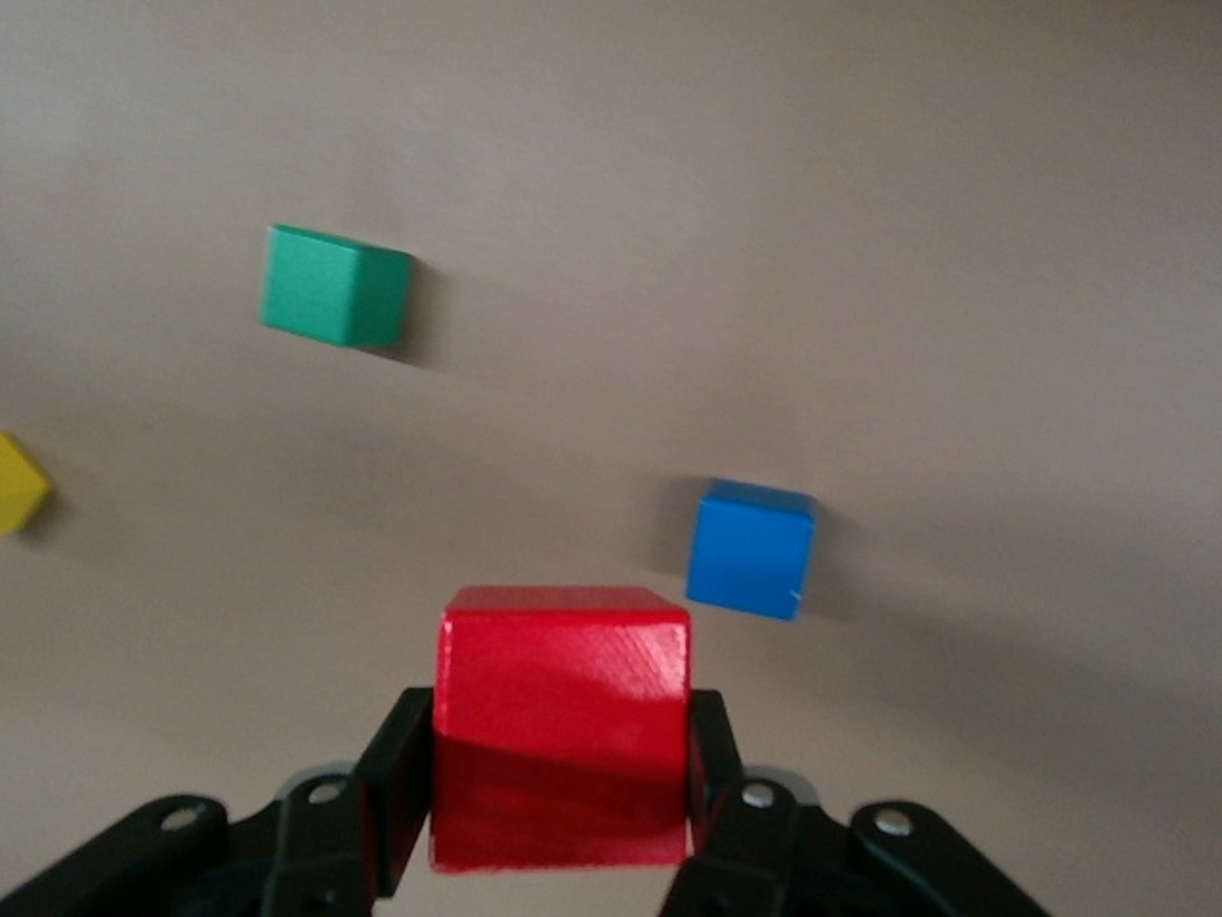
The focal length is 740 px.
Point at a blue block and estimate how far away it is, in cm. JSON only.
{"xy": [751, 549], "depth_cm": 32.0}
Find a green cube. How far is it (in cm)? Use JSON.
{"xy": [337, 287], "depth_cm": 34.5}
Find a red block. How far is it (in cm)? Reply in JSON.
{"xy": [566, 736], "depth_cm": 13.7}
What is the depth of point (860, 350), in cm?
34.5
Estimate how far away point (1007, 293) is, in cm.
32.6
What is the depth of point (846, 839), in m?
0.109
